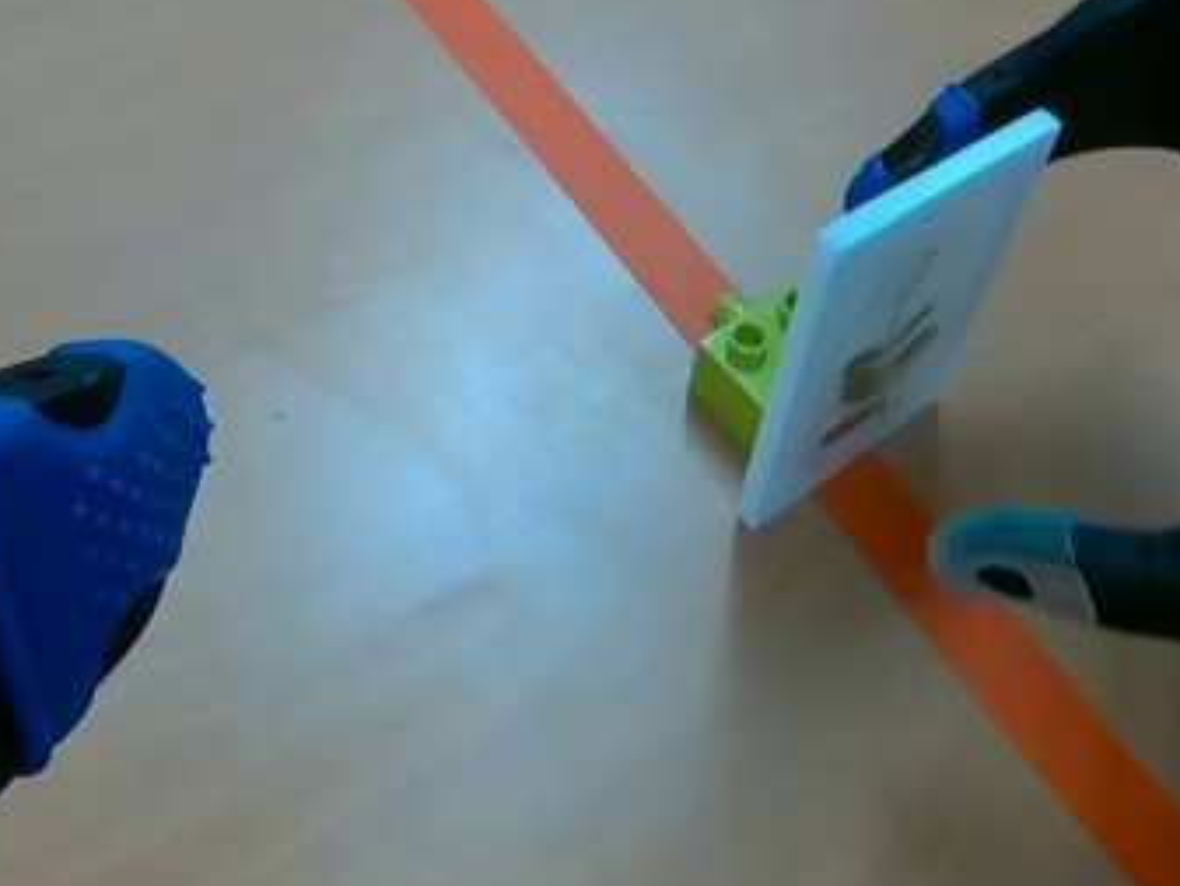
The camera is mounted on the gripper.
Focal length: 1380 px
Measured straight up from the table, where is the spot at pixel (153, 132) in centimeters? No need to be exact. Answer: 0 cm
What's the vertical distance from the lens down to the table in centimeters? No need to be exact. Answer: 26 cm
